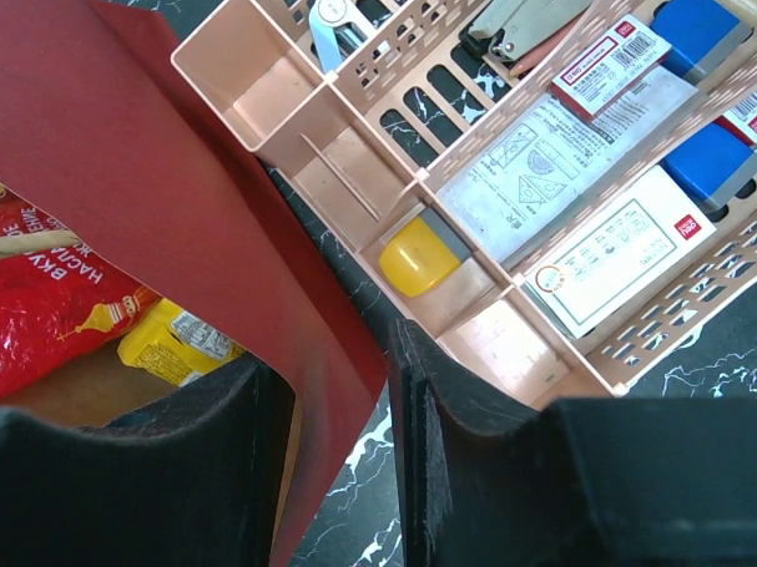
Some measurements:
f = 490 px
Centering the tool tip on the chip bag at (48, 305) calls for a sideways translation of 6.0 inches to the left.
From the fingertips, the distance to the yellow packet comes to 7.5 inches.
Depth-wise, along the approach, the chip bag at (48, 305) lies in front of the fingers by 2.4 inches.
